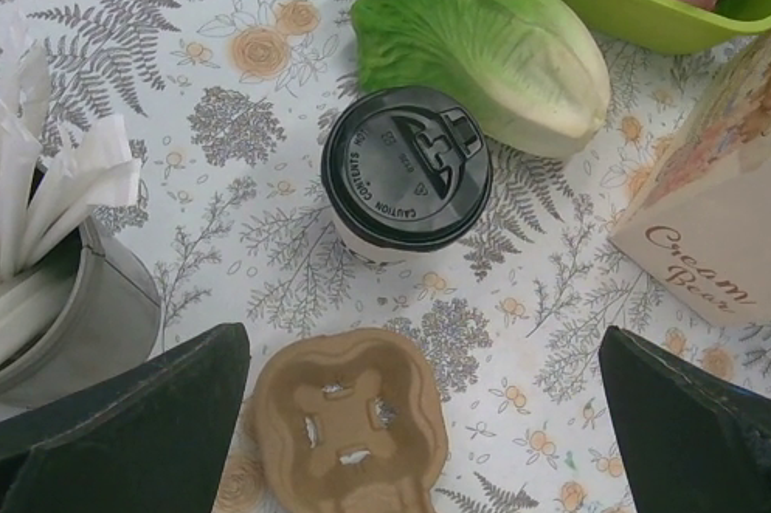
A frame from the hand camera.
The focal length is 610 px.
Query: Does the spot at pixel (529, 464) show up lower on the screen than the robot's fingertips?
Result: yes
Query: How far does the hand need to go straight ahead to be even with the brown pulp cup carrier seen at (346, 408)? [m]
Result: around 0.097 meters
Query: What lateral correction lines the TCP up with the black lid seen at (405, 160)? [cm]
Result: left by 1.2 centimeters
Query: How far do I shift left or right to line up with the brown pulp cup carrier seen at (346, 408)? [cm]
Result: left by 5.2 centimeters
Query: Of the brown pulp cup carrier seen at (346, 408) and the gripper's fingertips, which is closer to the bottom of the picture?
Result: the brown pulp cup carrier seen at (346, 408)
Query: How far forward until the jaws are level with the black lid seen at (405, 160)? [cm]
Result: around 15.7 centimeters
